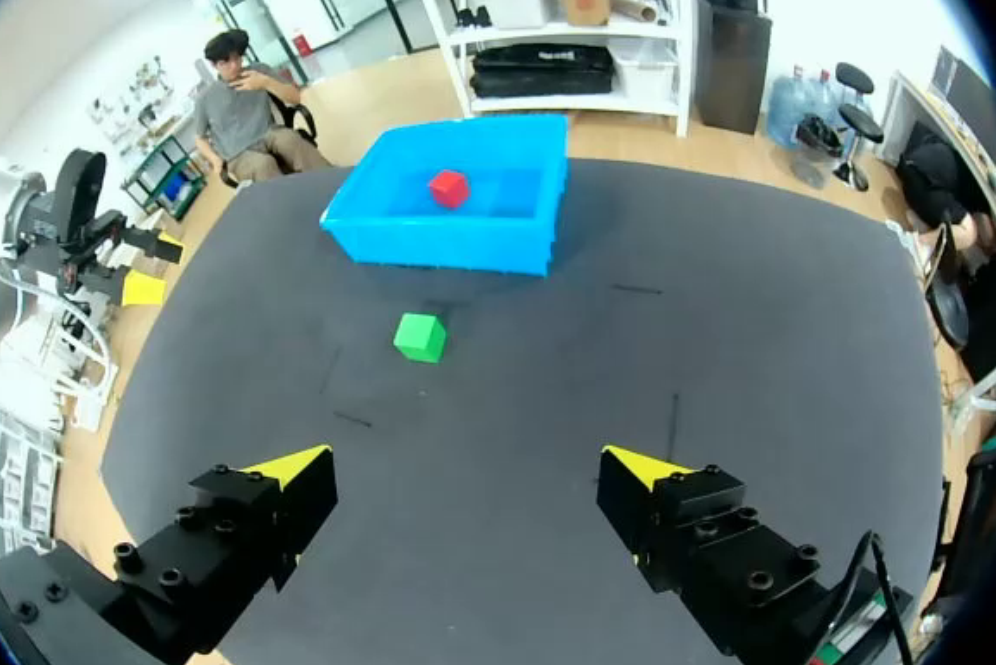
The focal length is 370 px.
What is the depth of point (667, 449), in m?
0.227
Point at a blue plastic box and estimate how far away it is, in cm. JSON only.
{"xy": [485, 235], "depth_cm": 29.0}
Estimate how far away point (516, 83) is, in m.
1.483
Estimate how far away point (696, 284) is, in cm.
28.2
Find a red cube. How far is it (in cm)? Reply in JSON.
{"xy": [451, 183], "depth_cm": 37.1}
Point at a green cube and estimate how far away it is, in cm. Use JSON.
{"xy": [420, 337], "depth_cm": 29.2}
